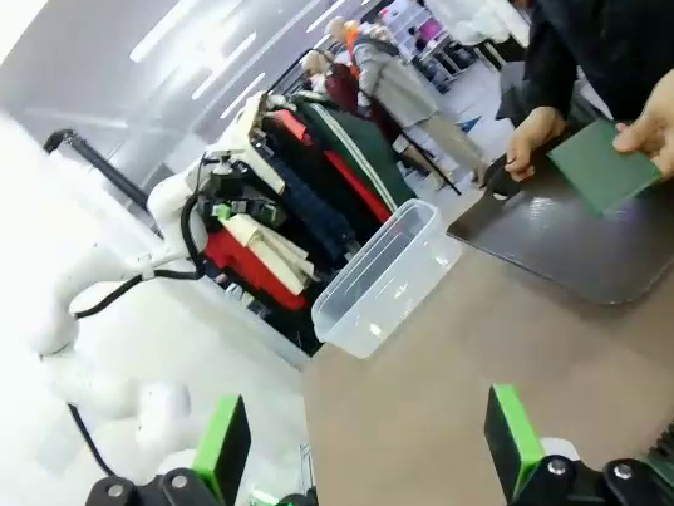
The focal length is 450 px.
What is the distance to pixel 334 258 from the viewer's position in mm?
2059

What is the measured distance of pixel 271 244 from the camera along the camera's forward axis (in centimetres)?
201.2

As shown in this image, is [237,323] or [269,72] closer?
[237,323]

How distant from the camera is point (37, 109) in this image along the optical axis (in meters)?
2.220

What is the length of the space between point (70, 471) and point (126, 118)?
3105 mm

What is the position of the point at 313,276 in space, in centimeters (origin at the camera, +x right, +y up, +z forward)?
(-11.3, -11.2, 213.0)

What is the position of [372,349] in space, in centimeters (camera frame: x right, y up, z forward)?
(6.6, -18.2, 84.0)

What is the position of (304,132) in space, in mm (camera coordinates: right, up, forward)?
(-141, 510, 1874)

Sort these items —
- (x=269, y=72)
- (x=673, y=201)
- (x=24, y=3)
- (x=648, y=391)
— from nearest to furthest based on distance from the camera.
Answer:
(x=648, y=391) → (x=673, y=201) → (x=24, y=3) → (x=269, y=72)

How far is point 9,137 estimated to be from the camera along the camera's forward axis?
169.7cm

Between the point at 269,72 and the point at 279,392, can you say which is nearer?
the point at 279,392

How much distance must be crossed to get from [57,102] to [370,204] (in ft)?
6.965

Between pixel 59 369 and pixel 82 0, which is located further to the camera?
pixel 82 0

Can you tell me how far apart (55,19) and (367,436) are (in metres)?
2.320

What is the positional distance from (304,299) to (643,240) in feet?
6.246

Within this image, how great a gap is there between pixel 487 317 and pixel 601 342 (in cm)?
22.0

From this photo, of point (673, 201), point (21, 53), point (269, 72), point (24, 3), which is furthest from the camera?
point (269, 72)

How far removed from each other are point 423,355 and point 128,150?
460.0 centimetres

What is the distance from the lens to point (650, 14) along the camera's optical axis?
335 mm

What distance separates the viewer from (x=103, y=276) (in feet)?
2.974

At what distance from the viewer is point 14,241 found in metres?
1.726

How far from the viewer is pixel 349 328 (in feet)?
2.627

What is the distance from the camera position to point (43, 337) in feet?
2.581
